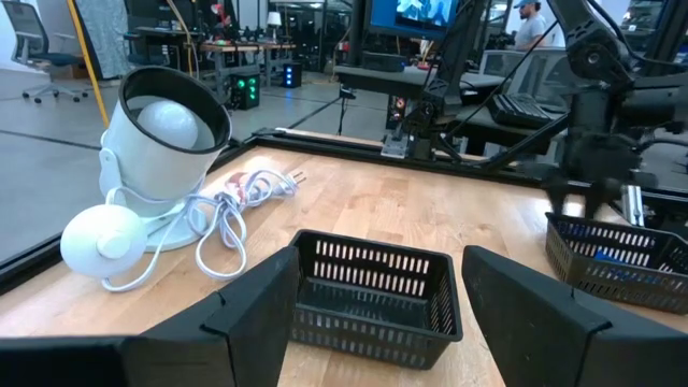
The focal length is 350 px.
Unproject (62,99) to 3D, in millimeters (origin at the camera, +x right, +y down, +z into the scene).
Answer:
(-3593, -1238, 4352)

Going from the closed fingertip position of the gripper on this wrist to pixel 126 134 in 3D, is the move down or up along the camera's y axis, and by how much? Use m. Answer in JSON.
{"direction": "up", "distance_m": 0.078}

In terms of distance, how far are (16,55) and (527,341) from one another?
5.651m

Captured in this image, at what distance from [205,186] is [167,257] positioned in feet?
0.667

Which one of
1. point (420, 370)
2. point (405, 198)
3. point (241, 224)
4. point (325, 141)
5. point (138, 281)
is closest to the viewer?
point (420, 370)

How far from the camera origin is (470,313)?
0.353m

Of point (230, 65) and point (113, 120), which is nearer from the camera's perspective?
point (113, 120)

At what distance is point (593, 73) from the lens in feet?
1.562

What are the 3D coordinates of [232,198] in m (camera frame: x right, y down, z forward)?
(-0.150, 0.001, 0.455)

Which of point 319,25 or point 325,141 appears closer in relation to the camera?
point 325,141

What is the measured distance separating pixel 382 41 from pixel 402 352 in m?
1.159

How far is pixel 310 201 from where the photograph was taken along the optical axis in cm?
55.8

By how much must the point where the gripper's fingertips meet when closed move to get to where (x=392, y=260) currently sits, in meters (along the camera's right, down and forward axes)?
(0.035, 0.043, 0.231)

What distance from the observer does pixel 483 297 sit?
0.093 m

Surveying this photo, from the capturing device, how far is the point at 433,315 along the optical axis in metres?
0.321

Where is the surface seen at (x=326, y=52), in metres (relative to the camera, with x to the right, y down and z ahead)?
(-0.271, -1.897, 4.536)

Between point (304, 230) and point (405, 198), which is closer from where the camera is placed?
point (304, 230)

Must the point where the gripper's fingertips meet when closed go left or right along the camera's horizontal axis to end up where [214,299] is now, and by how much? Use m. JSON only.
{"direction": "left", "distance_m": 0.037}

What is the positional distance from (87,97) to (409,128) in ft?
17.420

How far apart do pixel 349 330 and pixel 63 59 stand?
5.288 m

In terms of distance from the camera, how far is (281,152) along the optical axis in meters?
0.784

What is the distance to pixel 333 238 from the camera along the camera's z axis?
0.342 m

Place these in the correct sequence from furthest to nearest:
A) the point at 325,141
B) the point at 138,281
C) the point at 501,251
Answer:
the point at 325,141
the point at 501,251
the point at 138,281

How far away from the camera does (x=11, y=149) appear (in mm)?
2818

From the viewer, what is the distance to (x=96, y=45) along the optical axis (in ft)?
12.097

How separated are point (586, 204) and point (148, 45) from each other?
14.169 feet

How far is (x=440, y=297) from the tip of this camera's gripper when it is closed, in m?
0.232
